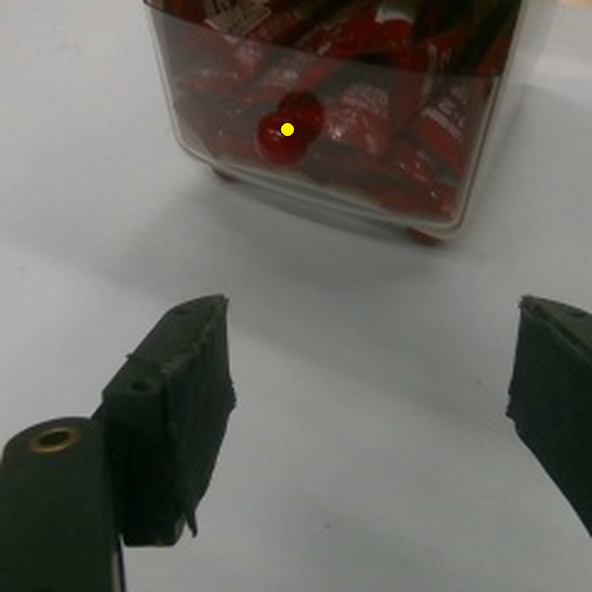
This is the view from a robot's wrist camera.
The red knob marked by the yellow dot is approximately 1.7cm in width.
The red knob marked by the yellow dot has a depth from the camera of 16.8cm.
